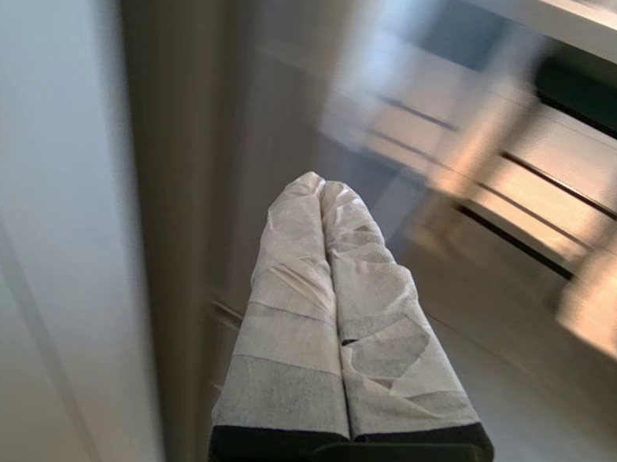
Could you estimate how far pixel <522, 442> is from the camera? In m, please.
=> ~1.174 m
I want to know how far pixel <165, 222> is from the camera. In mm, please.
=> ~282 mm
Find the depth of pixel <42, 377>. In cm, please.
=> ~25.3 cm
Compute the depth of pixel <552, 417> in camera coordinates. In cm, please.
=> ~122.3 cm
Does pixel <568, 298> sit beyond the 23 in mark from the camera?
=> yes
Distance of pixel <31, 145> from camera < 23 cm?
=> yes
